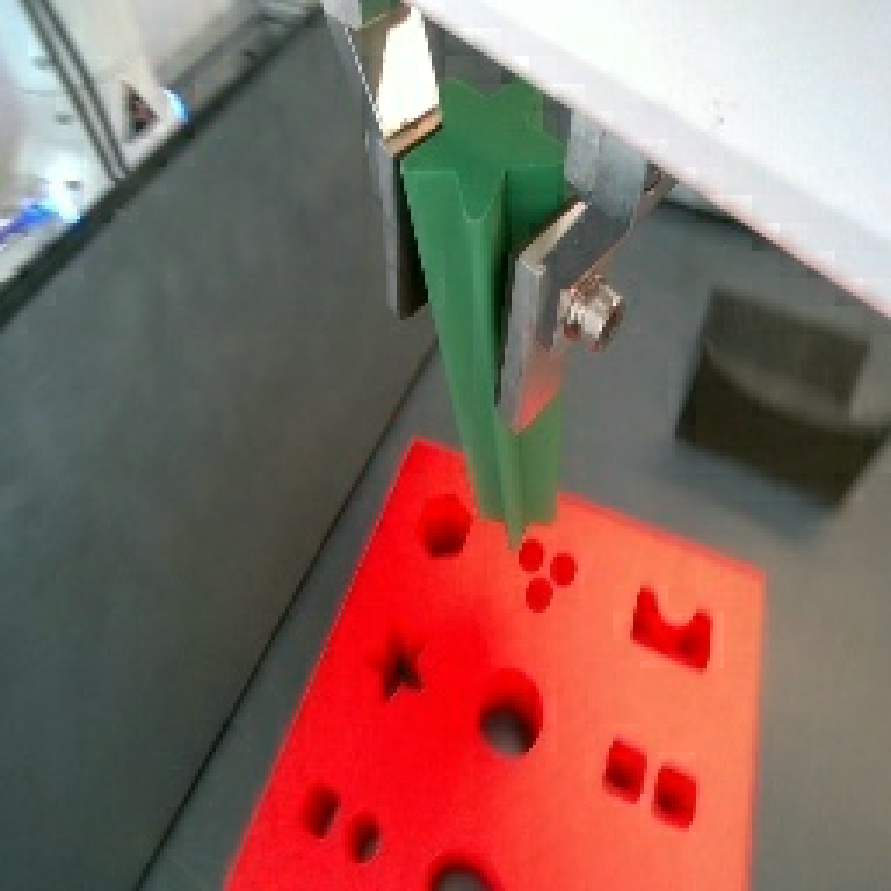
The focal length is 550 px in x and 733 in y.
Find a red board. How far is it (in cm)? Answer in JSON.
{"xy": [572, 711], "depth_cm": 29.2}
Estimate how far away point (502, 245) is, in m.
0.126
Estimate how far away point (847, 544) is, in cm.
38.1
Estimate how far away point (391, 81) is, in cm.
12.3
